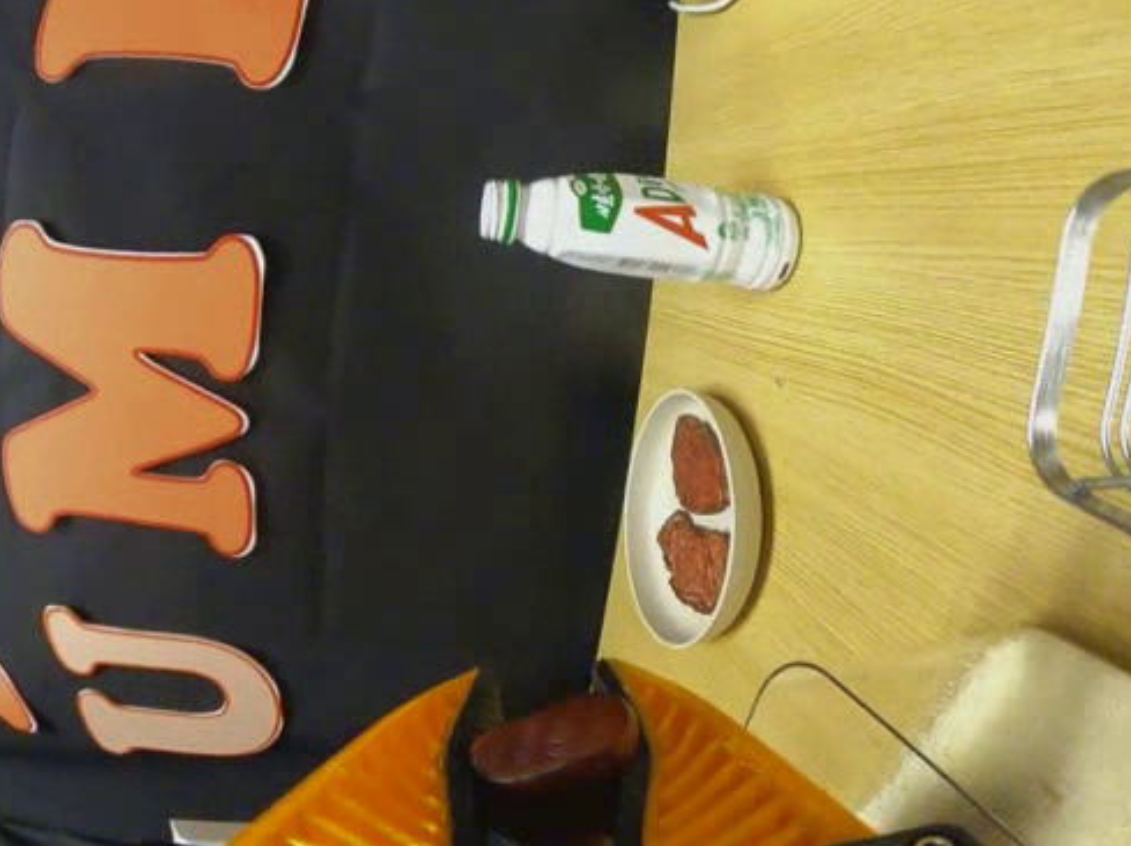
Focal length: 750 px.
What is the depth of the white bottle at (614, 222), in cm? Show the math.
True size ≈ 17.2 cm
Edge pixels: (485, 201), (795, 252)
Size in pixels = √((795 − 485)² + (252 − 201)²) = 314 px
Distance from the camera = focal length × true size ÷ size in pixels = 750 × 17.2 ÷ 314 = 41.1 cm
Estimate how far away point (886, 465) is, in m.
0.32
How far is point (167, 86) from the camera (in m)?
0.63
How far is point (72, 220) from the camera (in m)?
0.63
